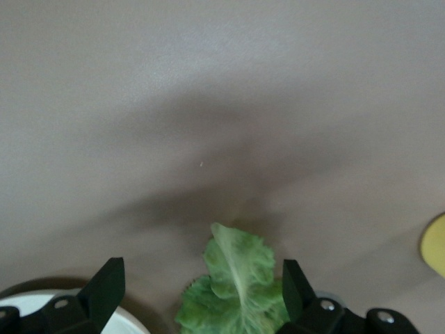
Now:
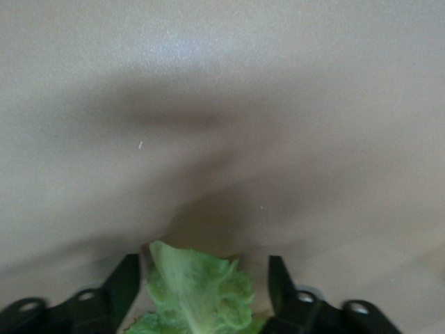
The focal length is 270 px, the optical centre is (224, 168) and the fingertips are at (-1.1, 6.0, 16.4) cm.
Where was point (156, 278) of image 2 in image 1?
[210, 249]
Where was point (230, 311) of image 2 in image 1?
[259, 272]
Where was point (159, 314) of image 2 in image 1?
[211, 275]
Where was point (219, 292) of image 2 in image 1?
[252, 258]
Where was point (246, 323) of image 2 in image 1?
[270, 280]
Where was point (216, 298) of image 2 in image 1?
[250, 262]
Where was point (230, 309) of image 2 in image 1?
[259, 271]
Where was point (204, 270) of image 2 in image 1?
[243, 242]
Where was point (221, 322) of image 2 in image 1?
[253, 279]
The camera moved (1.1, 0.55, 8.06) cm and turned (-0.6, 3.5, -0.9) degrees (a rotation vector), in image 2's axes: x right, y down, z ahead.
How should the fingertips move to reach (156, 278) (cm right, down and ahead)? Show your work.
Same point in image 1: (210, 249)
Lens distortion: small
Corrected for the turn = (210, 249) rotated by (0.6, -3.5, 0.9) degrees = (192, 246)
Shift in x = 192 − 156 = 36 px
Pixels from centre = 192 − 224 = -32 px
Depth = (focal length × move right − pixels from centre × move ahead) / shift = (270 × 1.1 − (-32) × 8.06) / 36 = (297 − (-257.92)) / 36 = 554.92 / 36 = 15.4 cm
Right of the camera = (x − centre x) × depth / focal length = (156 − 224) × 15.4 / 270 = -3.9 cm
Down from the camera = (y − centre y) × depth / focal length = (278 − 168) × 15.4 / 270 = 6.3 cm
Offset = (right, down, depth) − fingertips = (-3.9, 6.3, 15.4) − (-1.1, 6.0, 16.4) = (-2.8, 0.3, -1.0) cm
Between the fingers? maybe
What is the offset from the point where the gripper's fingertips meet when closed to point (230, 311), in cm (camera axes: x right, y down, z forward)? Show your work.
Same point in image 1: (259, 272)
Lens distortion: small
Corrected for the turn = (259, 272) rotated by (0.6, -3.5, 0.9) degrees = (241, 269)
Shift in y = 269 − 311 = -42 px
Pixels from centre = 269 − 168 = 101 px
Depth = (focal length × move down − pixels from centre × move ahead) / shift = (270 × 0.55 − 101 × 8.06) / (-42) = (148.5 − 814.06) / (-42) = -665.56 / (-42) = 15.8 cm
Right of the camera = (x − centre x) × depth / focal length = (230 − 224) × 15.8 / 270 = 0.4 cm
Down from the camera = (y − centre y) × depth / focal length = (311 − 168) × 15.8 / 270 = 8.4 cm
Offset = (right, down, depth) − fingertips = (0.4, 8.4, 15.8) − (-1.1, 6.0, 16.4) = (1.5, 2.4, -0.6) cm
Between the fingers? no
